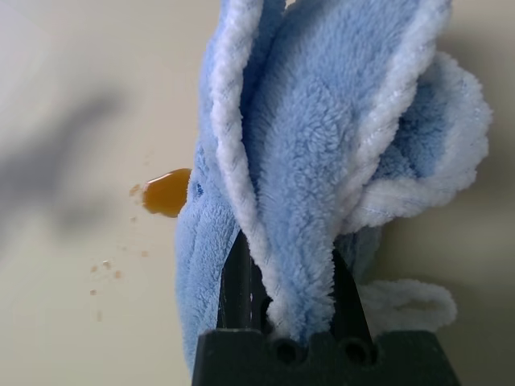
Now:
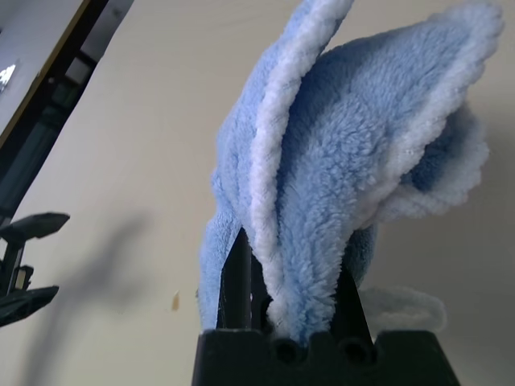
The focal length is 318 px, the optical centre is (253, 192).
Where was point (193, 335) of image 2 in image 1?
[170, 237]
